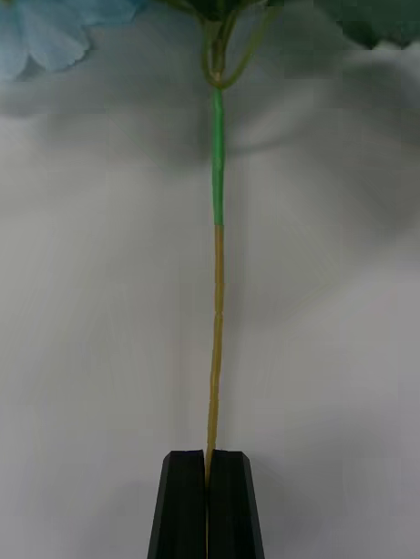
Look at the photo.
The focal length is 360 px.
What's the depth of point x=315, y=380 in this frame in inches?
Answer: 5.1
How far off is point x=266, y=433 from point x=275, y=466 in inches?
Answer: 0.4
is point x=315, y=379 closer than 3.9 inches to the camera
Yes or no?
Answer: No.
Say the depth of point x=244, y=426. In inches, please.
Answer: 4.8
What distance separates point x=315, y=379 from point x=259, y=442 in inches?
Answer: 1.2
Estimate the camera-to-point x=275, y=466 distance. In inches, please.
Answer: 4.7
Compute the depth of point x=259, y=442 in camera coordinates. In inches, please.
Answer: 4.8
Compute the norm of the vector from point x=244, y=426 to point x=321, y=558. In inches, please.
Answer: 1.9
